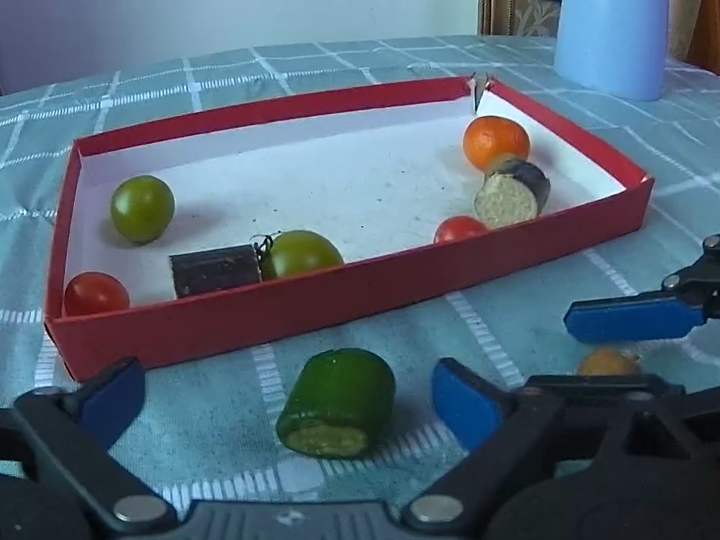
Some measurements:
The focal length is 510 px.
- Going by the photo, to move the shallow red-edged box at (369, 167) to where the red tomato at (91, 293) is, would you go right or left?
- left
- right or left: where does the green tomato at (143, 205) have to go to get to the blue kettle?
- right
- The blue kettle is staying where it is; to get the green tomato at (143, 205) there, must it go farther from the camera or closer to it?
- farther
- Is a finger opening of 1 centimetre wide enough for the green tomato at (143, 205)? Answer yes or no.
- no
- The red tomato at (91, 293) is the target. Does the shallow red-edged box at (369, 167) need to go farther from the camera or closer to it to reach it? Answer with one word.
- closer
